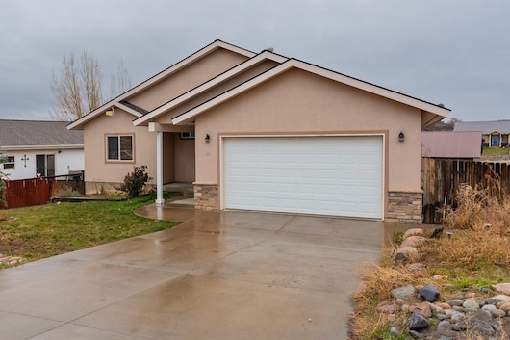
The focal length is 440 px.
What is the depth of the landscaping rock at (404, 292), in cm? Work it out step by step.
Edge pixels: (390, 294), (415, 291)
Physical span ~ 33.2 cm
Apparent span = sqrt((415 - 390)**2 + (294 - 291)**2) = 25 px
Distance from the camera = focal length * physical span / apparent span = 440 * 33.2 / 25 = 584.3 cm
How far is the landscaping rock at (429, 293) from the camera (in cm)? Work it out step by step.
Edge pixels: (418, 293), (440, 294)
Physical span ~ 27.7 cm
Apparent span = sqrt((440 - 418)**2 + (294 - 293)**2) = 22 px
Distance from the camera = focal length * physical span / apparent span = 440 * 27.7 / 22 = 554.0 cm
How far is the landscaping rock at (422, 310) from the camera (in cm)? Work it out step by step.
Edge pixels: (408, 310), (431, 310)
Physical span ~ 27.0 cm
Apparent span = 431 - 408 = 23 px
Distance from the camera = focal length * physical span / apparent span = 440 * 27.0 / 23 = 516.5 cm
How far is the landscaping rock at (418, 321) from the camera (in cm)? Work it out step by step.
Edge pixels: (406, 322), (429, 322)
Physical span ~ 24.8 cm
Apparent span = 429 - 406 = 23 px
Distance from the camera = focal length * physical span / apparent span = 440 * 24.8 / 23 = 474.4 cm
